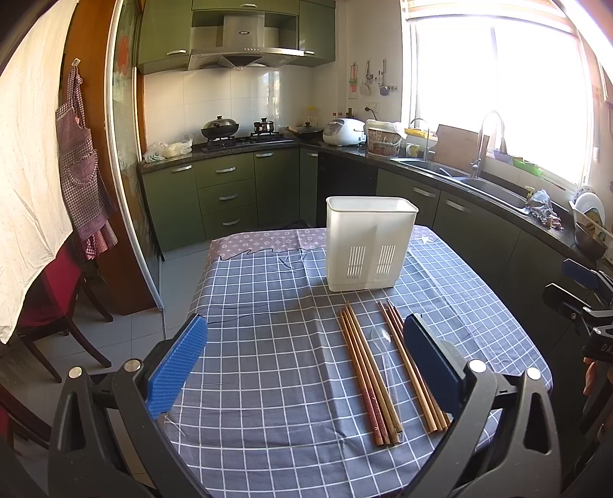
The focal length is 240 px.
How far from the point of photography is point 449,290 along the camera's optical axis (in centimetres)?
40.8

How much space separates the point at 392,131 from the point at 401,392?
133.4cm

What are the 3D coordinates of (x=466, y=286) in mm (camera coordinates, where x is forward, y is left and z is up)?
(414, -347, -77)

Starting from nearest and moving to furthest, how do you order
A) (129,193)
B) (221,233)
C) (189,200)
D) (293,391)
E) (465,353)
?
1. (293,391)
2. (465,353)
3. (129,193)
4. (189,200)
5. (221,233)

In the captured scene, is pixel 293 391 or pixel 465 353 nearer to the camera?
pixel 293 391

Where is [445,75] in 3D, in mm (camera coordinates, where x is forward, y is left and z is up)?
(1102, -1013, 1256)

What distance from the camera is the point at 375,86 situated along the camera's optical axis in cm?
154.1

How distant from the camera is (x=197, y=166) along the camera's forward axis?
1506 mm

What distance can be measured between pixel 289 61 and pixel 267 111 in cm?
56.6

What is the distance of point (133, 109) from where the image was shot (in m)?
1.15

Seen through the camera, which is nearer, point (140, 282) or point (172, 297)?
point (140, 282)

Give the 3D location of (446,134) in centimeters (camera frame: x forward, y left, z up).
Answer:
(120.6, -93.5, 76.8)

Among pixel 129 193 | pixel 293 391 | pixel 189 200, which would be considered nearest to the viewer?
pixel 293 391

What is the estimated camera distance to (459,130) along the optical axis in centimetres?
112.2

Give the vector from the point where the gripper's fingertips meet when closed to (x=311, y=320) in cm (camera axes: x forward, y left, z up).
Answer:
(23.0, -1.1, -7.5)

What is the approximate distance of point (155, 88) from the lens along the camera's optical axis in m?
1.38

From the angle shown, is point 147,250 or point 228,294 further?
point 147,250

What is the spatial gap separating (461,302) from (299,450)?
1.251 ft

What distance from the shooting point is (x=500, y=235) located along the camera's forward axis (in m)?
0.67

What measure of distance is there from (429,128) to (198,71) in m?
2.02

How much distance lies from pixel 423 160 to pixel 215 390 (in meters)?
1.57

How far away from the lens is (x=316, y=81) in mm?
2014

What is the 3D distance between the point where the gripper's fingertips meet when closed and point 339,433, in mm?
191

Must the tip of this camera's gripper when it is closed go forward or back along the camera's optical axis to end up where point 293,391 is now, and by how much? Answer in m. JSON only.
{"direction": "forward", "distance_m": 0.126}

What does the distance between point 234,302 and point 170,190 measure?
4.879ft

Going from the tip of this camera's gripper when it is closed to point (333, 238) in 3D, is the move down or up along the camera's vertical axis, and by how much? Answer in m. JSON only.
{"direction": "up", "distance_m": 0.054}

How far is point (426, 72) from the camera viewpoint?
122.7cm
